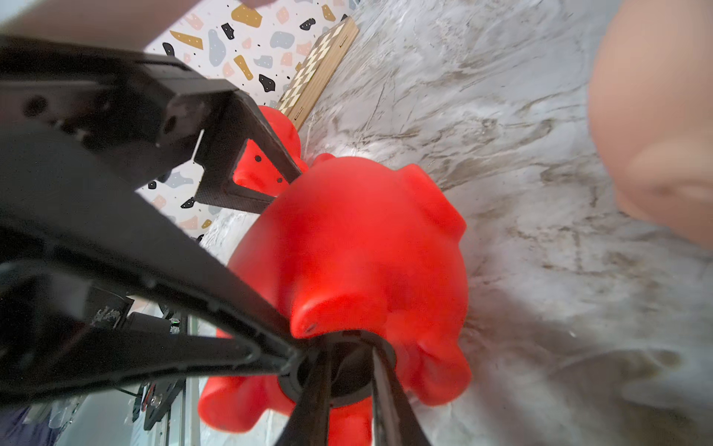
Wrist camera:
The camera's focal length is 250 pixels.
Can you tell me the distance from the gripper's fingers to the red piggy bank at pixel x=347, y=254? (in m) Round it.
That's about 0.05 m.

